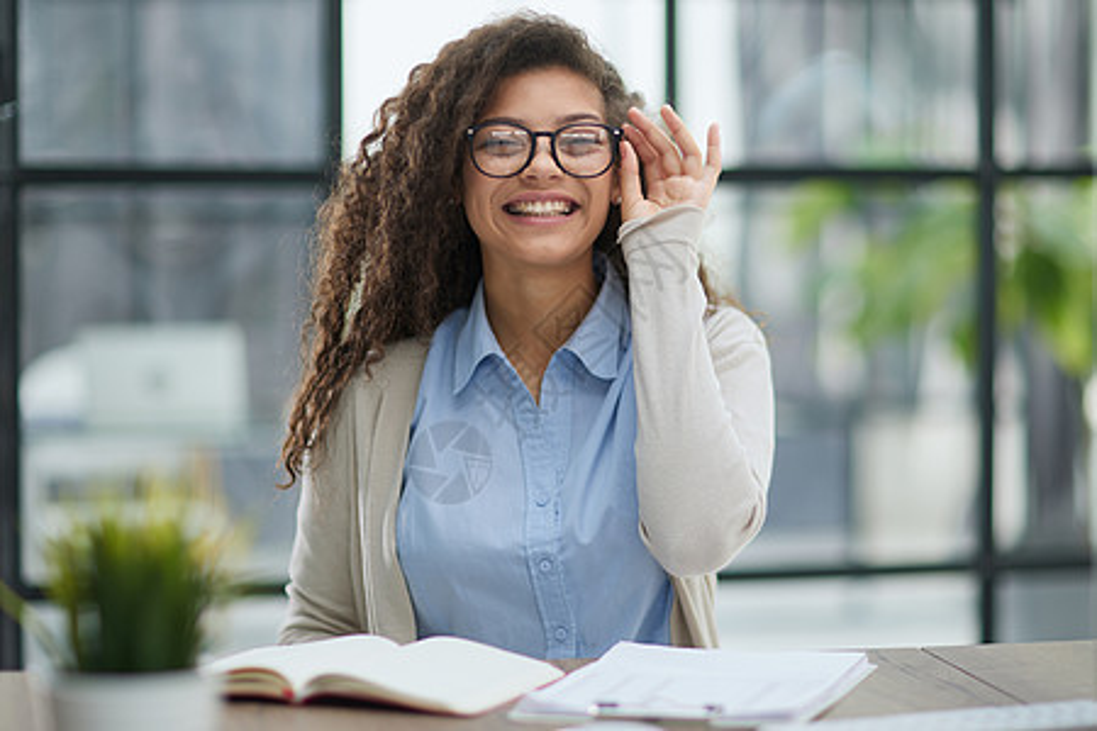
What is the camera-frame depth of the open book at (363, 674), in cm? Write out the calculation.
Edges: (206, 667), (562, 677)
True span parallel to the image plane ≈ 26.7 cm
Apparent span = sqrt((562 - 206)^2 + (677 - 667)^2) = 356 px
Focal length ≈ 2580 px
Depth = focal length * true span / apparent span = 2580 * 26.7 / 356 = 193.5 cm
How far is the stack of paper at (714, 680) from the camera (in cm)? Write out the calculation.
Edges: (510, 716), (873, 666)
True span parallel to the image plane ≈ 27.3 cm
Apparent span = sqrt((873 - 510)^2 + (716 - 666)^2) = 366 px
Depth = focal length * true span / apparent span = 2580 * 27.3 / 366 = 192.4 cm
